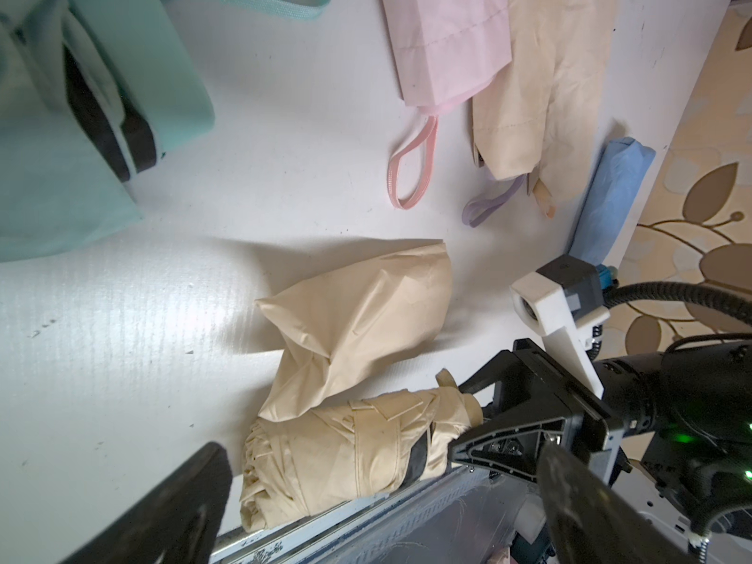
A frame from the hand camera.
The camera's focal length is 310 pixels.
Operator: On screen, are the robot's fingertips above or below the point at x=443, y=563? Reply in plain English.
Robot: In the picture, the robot's fingertips are above the point at x=443, y=563.
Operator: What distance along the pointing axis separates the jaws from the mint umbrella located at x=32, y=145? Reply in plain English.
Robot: The gripper's remaining advance to be level with the mint umbrella located at x=32, y=145 is 25 millimetres.
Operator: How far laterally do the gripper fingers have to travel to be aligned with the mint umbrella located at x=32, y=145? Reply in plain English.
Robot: The off-center distance of the mint umbrella located at x=32, y=145 from the gripper centerline is 91 millimetres left.
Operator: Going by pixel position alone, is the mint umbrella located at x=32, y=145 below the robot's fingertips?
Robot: No.
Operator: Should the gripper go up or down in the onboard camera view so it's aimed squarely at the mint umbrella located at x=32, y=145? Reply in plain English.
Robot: Pointing the TCP at the mint umbrella located at x=32, y=145 means moving it in the image up.
